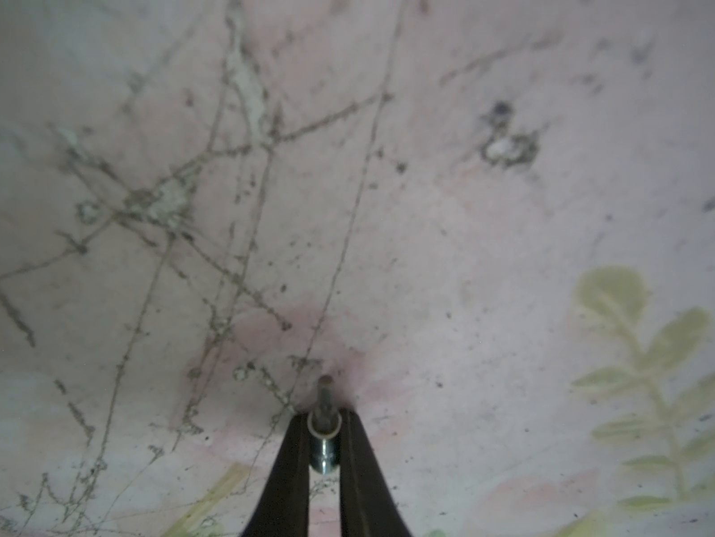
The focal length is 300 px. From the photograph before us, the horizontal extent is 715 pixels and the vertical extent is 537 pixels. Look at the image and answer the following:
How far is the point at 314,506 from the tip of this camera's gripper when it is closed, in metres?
0.06

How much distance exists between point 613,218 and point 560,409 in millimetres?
64

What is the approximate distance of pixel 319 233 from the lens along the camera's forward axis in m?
0.06

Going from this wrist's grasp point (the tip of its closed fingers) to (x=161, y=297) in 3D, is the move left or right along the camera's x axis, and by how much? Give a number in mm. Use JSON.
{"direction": "left", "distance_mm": 34}

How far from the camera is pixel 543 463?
4.90 inches

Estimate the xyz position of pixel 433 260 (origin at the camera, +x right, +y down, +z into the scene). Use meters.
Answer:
(0.016, -0.002, 0.068)

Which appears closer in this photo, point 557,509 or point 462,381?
point 462,381

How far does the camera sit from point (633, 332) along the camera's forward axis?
88 millimetres

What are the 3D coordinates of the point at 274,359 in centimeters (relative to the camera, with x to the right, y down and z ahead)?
(-2.3, 2.3, 7.8)

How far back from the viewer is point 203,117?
4.7 centimetres

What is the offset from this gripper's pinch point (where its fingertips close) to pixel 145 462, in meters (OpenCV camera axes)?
(-0.063, 0.015, 0.003)

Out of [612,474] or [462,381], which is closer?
[462,381]

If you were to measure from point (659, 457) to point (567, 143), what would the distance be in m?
0.14

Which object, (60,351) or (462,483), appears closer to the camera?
(60,351)

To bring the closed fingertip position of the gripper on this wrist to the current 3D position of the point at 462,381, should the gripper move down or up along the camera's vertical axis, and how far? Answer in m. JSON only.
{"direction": "up", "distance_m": 0.018}

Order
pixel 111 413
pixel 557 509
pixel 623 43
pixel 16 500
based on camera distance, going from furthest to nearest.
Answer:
pixel 557 509, pixel 16 500, pixel 111 413, pixel 623 43

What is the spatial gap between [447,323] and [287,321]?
0.131 feet

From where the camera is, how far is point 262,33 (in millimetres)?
42

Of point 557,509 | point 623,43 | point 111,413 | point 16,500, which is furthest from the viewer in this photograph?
point 557,509

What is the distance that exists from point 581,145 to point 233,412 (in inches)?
4.07

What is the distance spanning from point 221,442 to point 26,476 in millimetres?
74

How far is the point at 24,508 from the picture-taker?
0.350ft

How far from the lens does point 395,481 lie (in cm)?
12.2

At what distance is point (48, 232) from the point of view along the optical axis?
2.06 inches

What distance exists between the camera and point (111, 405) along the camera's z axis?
3.19 inches

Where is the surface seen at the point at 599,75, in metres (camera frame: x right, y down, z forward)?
(0.039, -0.029, 0.053)

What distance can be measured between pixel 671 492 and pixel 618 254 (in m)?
0.14
